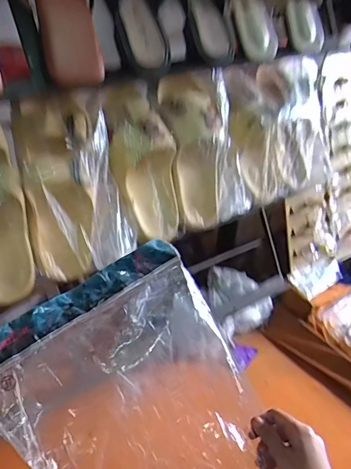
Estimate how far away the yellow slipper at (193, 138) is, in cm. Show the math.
Edge pixels: (183, 73), (209, 228)
True size parallel to the image plane ≈ 23.8 cm
Apparent size = sqrt((209 - 183)^2 + (228 - 73)^2) = 157 px
Focal length ≈ 410 px
Distance from the camera = focal length * true size / apparent size = 410 * 23.8 / 157 = 62.2 cm
